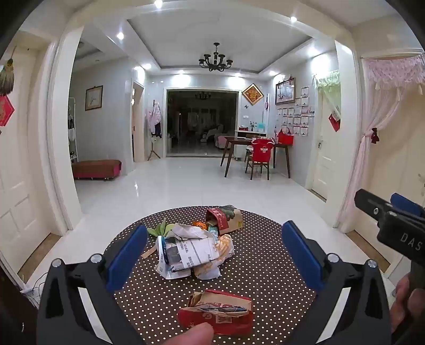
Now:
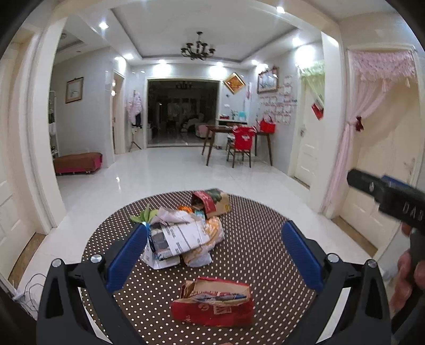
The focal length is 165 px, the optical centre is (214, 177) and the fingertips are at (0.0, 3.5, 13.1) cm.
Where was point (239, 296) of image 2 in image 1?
[240, 309]
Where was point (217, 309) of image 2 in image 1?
[219, 318]
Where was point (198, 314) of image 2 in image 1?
[201, 322]
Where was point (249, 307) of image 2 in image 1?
[248, 319]
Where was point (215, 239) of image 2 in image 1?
[225, 255]
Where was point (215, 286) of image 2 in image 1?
[220, 298]
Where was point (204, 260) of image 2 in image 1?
[213, 274]
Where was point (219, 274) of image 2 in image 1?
[225, 287]
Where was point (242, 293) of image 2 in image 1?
[243, 306]
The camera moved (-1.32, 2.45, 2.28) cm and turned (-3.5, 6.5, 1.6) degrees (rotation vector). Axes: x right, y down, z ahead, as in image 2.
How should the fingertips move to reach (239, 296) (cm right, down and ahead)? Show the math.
Same point in image 1: (240, 309)
Lens distortion: too large to triangulate
Estimated depth ≈ 20.2 cm
Right of the camera ≈ 4.0 cm
Down from the camera ≈ 18.4 cm
Offset = (right, down, depth) - fingertips = (4.0, 18.4, 20.2) - (0.0, 3.5, 13.1) = (4.0, 14.9, 7.1) cm
Between the fingers? no
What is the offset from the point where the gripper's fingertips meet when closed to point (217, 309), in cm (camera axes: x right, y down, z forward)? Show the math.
Same point in image 1: (219, 318)
Lens distortion: too large to triangulate
Estimated depth ≈ 18.9 cm
Right of the camera ≈ 0.5 cm
Down from the camera ≈ 19.9 cm
Offset = (right, down, depth) - fingertips = (0.5, 19.9, 18.9) - (0.0, 3.5, 13.1) = (0.5, 16.4, 5.8) cm
Between the fingers? no
